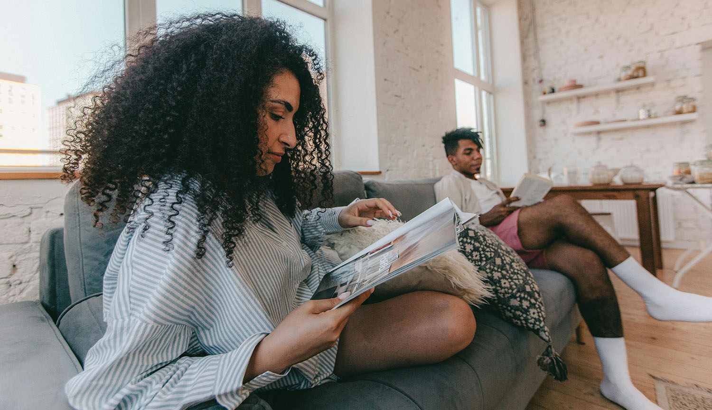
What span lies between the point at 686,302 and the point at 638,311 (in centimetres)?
92

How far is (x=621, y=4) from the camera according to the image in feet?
13.7

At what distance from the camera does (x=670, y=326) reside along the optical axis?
1.91 metres

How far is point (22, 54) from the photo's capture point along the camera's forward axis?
53.4 inches

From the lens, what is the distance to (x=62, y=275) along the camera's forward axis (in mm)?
1072

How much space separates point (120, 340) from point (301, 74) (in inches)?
25.5

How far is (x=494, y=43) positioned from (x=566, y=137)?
157 centimetres

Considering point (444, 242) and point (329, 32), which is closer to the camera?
point (444, 242)

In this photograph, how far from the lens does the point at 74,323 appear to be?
825mm

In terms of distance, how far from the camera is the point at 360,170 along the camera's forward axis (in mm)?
2850

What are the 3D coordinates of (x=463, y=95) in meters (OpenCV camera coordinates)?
(1.27, -1.29, 4.34)

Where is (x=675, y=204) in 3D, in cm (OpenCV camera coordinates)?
(339, 0, 390)

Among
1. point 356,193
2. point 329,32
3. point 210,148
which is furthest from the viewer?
point 329,32

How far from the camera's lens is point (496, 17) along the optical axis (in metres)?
4.93

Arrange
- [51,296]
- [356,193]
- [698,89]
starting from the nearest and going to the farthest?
[51,296] < [356,193] < [698,89]

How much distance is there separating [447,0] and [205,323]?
12.9 ft

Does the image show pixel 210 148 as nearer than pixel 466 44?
Yes

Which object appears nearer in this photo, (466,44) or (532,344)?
(532,344)

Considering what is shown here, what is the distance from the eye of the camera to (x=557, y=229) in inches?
61.6

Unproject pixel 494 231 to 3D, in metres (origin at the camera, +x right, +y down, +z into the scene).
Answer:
(0.71, 0.13, 1.87)

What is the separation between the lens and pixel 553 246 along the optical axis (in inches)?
63.3

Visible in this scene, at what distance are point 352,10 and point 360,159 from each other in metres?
1.13

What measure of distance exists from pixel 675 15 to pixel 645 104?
0.92 meters
